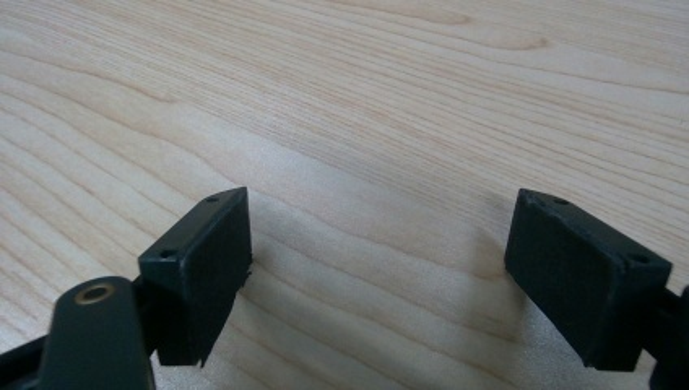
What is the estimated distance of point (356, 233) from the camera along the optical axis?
0.11m

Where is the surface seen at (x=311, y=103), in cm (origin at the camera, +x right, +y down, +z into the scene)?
(-1.2, -3.4, 13.3)

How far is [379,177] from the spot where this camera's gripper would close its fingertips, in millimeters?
14

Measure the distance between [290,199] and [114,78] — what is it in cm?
9.3

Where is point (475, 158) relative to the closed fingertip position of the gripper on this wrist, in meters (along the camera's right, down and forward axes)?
(0.036, -0.019, 0.008)

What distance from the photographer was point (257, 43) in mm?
150

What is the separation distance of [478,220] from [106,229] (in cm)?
11.7

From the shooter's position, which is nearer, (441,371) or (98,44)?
(441,371)

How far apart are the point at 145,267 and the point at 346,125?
8.5 cm

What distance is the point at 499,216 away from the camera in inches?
4.35

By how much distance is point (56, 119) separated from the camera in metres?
0.13

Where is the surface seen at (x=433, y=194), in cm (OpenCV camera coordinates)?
(2.9, 0.0, 11.5)

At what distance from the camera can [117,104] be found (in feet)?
0.44

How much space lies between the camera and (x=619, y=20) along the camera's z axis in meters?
0.15

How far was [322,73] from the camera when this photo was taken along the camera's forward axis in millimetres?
140

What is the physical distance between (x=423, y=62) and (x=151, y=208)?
0.375 ft

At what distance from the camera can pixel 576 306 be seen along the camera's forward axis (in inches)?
2.60

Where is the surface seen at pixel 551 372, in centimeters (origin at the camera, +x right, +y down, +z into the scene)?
(5.3, 4.6, 9.0)

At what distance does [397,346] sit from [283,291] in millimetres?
35

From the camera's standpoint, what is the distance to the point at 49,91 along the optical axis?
138 mm

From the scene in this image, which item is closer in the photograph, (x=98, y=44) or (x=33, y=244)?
(x=33, y=244)

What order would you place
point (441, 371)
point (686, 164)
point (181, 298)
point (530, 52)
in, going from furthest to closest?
point (530, 52)
point (686, 164)
point (441, 371)
point (181, 298)

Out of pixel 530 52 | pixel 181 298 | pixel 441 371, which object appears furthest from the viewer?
pixel 530 52

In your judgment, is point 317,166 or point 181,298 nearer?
point 181,298

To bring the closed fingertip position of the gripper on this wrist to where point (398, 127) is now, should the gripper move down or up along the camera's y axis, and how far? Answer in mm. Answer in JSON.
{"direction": "up", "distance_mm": 31}

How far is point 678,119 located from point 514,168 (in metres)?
0.07

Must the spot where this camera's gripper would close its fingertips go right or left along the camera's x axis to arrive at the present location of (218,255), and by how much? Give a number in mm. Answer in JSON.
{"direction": "left", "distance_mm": 35}
